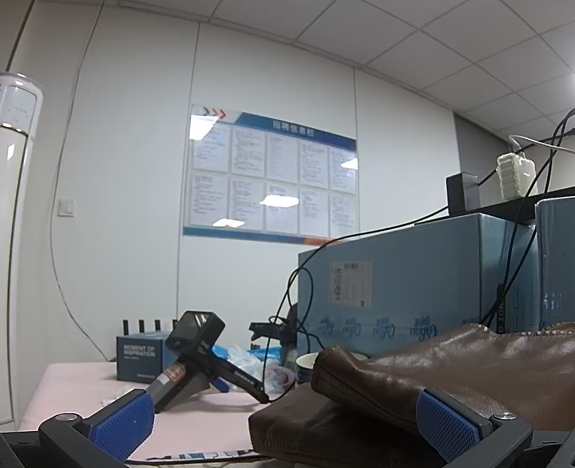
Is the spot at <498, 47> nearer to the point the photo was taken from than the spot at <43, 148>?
Nope

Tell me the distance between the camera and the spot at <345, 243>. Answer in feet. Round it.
The camera sees the spot at <345, 243> at a depth of 2 feet.

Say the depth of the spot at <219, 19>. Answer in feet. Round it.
The spot at <219, 19> lies at roughly 7 feet from the camera.

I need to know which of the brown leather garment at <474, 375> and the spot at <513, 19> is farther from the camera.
Between the brown leather garment at <474, 375> and the spot at <513, 19>, the one lying at greater depth is the spot at <513, 19>.

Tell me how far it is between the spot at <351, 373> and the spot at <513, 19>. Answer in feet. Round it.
A straight line from the spot at <351, 373> to the spot at <513, 19> would be 9 feet long.

